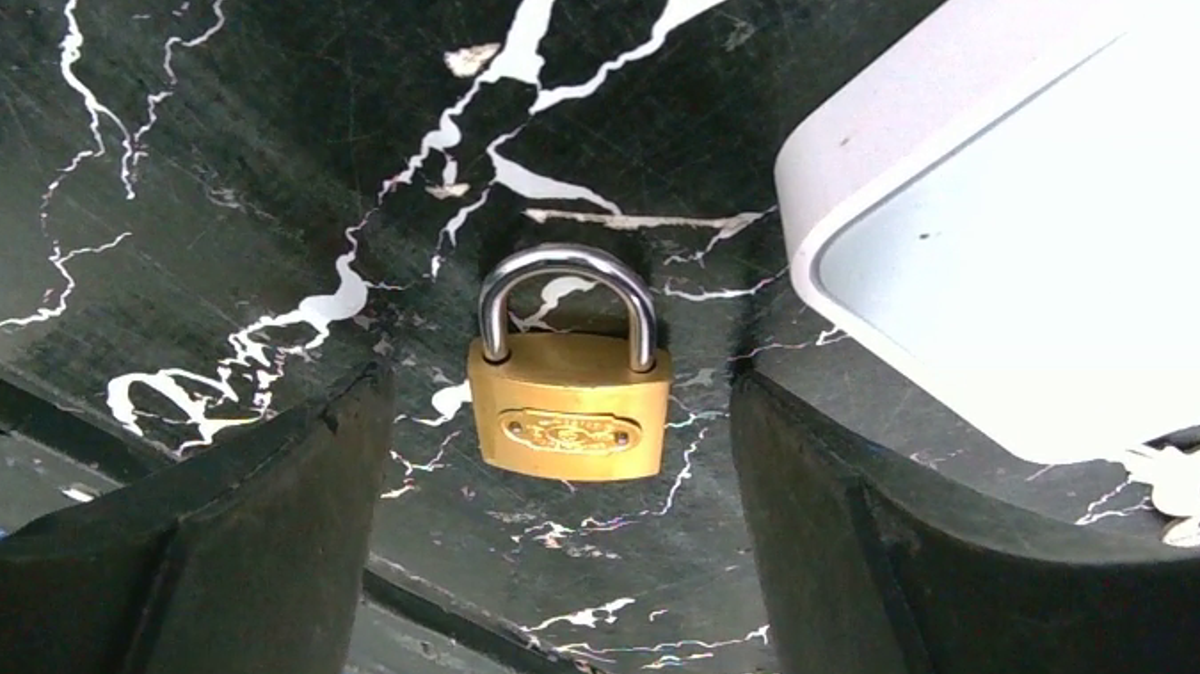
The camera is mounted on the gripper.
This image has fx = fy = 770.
Prompt: Which way should the wrist camera pan, right or left, to bring the white box at (1056, 164) to the middle of the image?
Response: right

Prompt: For a person standing where the camera is and facing the same way, which hand, right or left, is nearer to the white box at (1056, 164)?
Response: right

